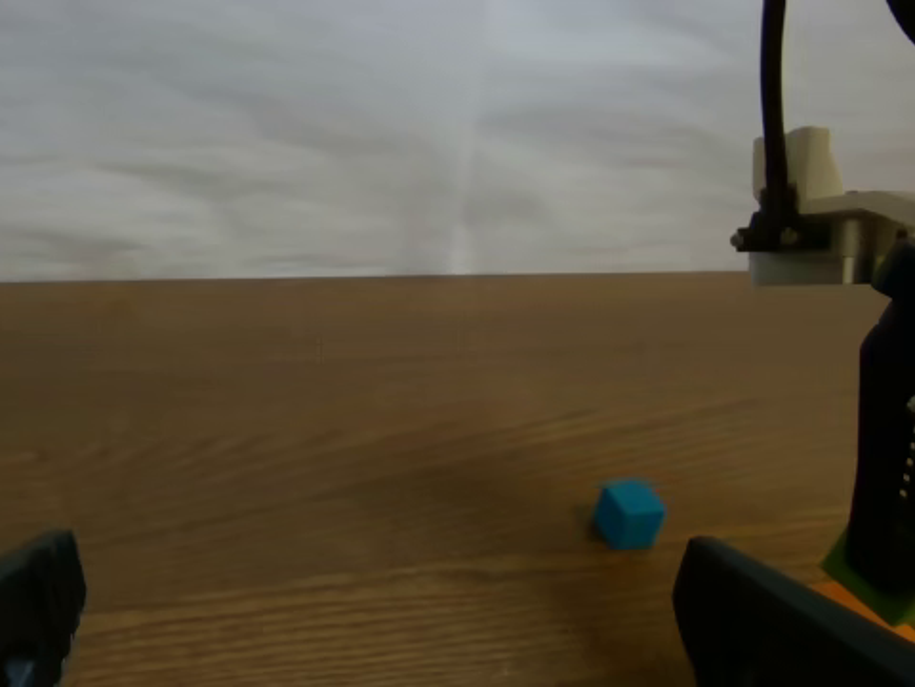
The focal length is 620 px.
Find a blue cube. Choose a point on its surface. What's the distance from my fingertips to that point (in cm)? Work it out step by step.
Where the fingertips would meet: pixel (373, 573), depth ≈ 9.6 cm
Blue cube: pixel (628, 516), depth ≈ 33.7 cm
Ahead = object depth − fingertip depth = 33.7 − 9.6 = 24.1 cm
Right of the fingertips ≈ 14.0 cm
Down from the fingertips ≈ 5.8 cm
Distance = √(ahead² + right² + down²) = √(24.1² + 14.0² + 5.8²) = 28.5 cm
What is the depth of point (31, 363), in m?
0.46
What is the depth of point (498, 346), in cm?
55.0
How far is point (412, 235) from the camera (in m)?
0.66
